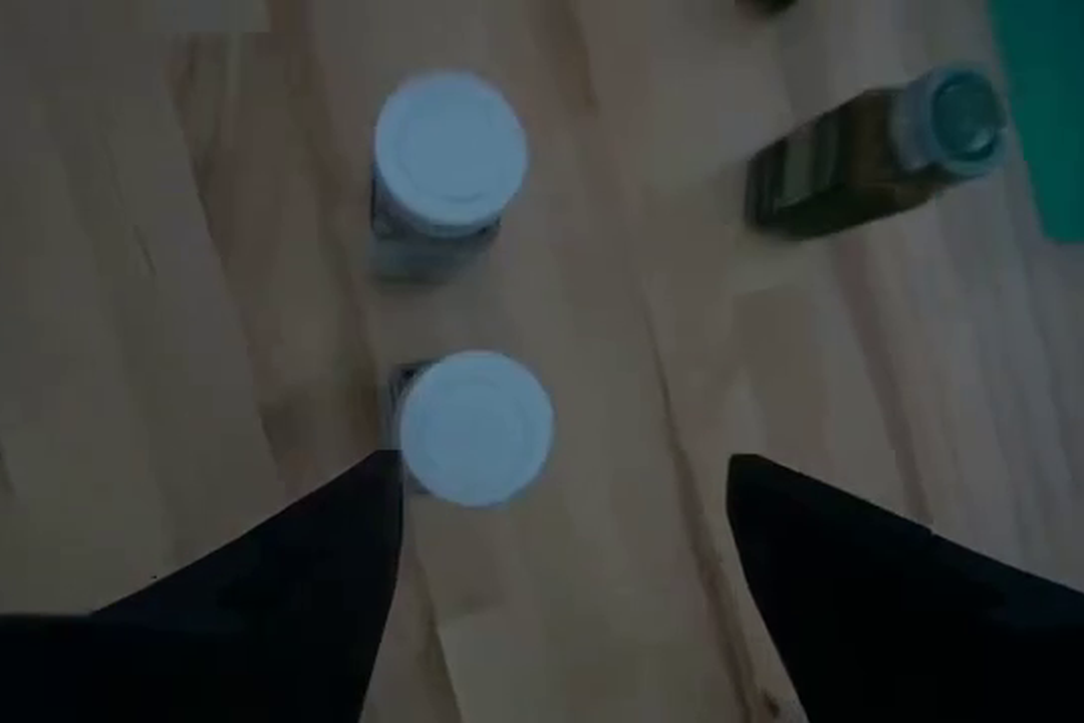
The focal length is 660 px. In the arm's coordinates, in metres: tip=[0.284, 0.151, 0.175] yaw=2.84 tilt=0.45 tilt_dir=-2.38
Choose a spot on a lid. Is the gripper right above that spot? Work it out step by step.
Lid: at (476, 414)
Going straight down, the gripper lands at: (488, 437)
Offset right in the image ≈ -0.003 m
Offset up in the image ≈ 0.006 m
Image right, in the arm's axes = (cos(yaw), sin(yaw)) = (cos(2.84), sin(2.84)) = (-0.955, 0.297)
Image up, in the arm's axes = (-sin(yaw), cos(yaw)) = (-0.297, -0.955)
Move = offset right × image right + offset up × image up = -0.003 × (-0.955, 0.297) + 0.006 × (-0.297, -0.955) = (0.001, -0.007) m
Target = tip + move = (0.284, 0.151) + (0.001, -0.007) = (0.285, 0.144) m
Distance to move = √(0.001² + (-0.007)²) = 0.007 m
Lined up (within 0.02 m)? 0.007 < 0.02, so yes
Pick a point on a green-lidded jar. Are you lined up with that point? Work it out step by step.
Green-lidded jar: at (908, 139)
Going straight down, the gripper lands at: (488, 437)
Offset right in the image ≈ 0.164 m
Offset up in the image ≈ 0.106 m
Image right, in the arm's axes = (cos(yaw), sin(yaw)) = (cos(2.84), sin(2.84)) = (-0.955, 0.297)
Image up, in the arm's axes = (-sin(yaw), cos(yaw)) = (-0.297, -0.955)
Move = offset right × image right + offset up × image up = 0.164 × (-0.955, 0.297) + 0.106 × (-0.297, -0.955) = (-0.188, -0.053) m
Target = tip + move = (0.284, 0.151) + (-0.188, -0.053) = (0.096, 0.098) m
Distance to move = √((-0.188)² + (-0.053)²) = 0.195 m
Lined up (within 0.02 m)? 0.195 ≥ 0.02, so no
